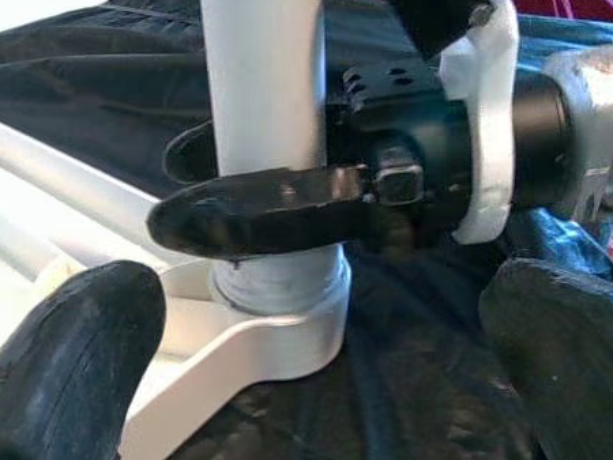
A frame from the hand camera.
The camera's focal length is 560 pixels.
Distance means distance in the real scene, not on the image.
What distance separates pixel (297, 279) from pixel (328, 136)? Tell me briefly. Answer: About 53 millimetres, straight-line.
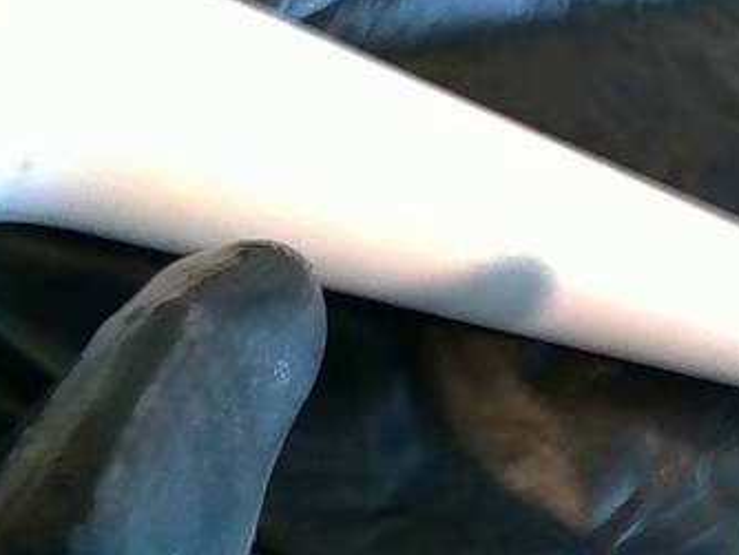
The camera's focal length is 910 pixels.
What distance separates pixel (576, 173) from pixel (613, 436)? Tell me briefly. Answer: About 52 millimetres, straight-line.
